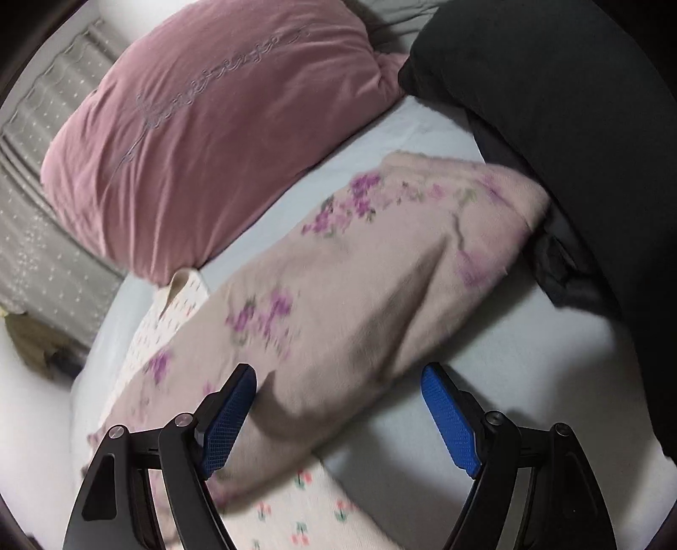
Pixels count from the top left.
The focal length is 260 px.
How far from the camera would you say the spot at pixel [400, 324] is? Roughly 10.1 centimetres from the viewpoint.
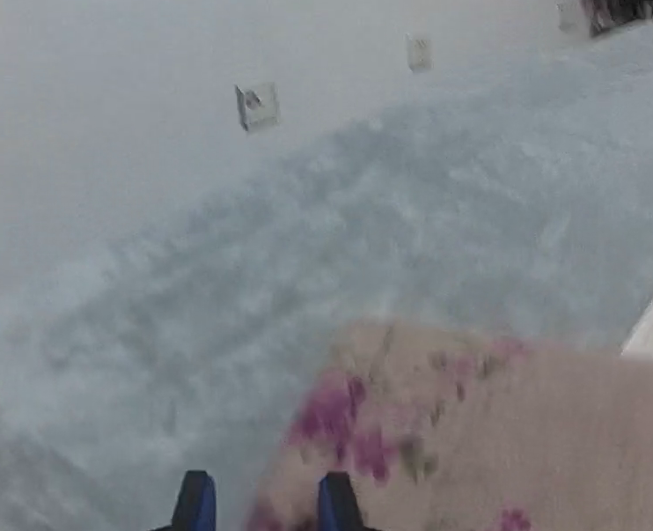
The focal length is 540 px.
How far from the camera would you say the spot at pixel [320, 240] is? Roughly 25.5 centimetres from the viewpoint.
